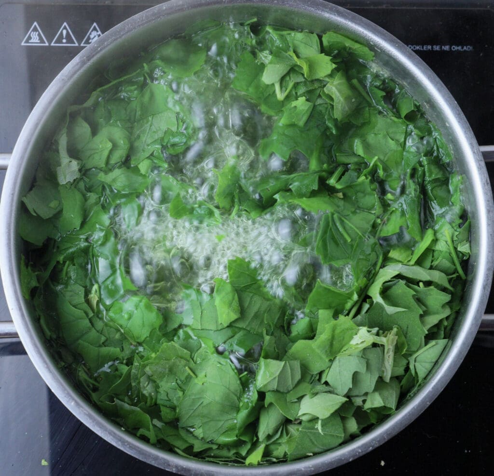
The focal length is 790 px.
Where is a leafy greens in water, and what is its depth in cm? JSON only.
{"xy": [247, 243], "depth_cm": 41.9}
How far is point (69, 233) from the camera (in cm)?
40.5
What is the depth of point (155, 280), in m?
0.418
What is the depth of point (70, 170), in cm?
39.5
